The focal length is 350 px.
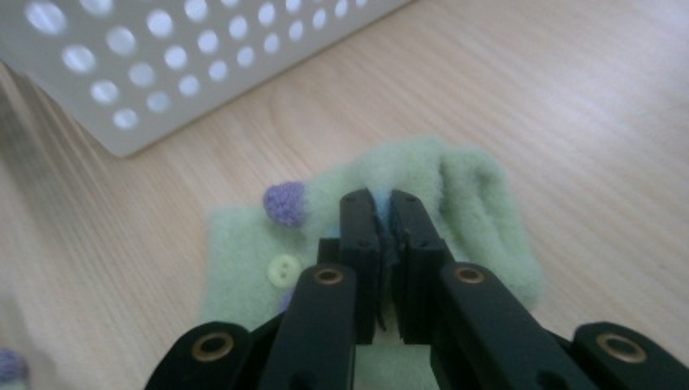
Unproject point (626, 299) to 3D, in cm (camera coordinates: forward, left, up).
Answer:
(13.7, -11.1, -4.1)

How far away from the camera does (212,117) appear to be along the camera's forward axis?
0.178 metres

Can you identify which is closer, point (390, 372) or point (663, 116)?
point (390, 372)

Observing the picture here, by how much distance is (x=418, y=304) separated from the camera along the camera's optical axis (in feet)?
0.250

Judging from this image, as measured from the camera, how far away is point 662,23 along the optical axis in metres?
0.222

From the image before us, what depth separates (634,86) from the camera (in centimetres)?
19.5

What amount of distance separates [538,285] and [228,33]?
6.27 inches

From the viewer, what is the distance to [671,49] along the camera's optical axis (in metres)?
0.210

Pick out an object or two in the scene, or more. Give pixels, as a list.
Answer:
- pale green mitten (478, 213)

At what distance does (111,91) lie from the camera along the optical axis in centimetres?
13.5

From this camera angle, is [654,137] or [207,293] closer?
[207,293]

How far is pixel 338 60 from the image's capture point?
20.1 cm

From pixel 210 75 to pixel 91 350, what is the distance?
4.70 inches

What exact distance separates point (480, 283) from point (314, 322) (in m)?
0.033

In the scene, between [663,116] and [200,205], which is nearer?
[200,205]

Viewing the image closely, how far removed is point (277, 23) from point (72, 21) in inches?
3.22

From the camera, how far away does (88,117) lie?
13.7cm

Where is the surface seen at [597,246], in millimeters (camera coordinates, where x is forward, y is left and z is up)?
(148, -107, -22)
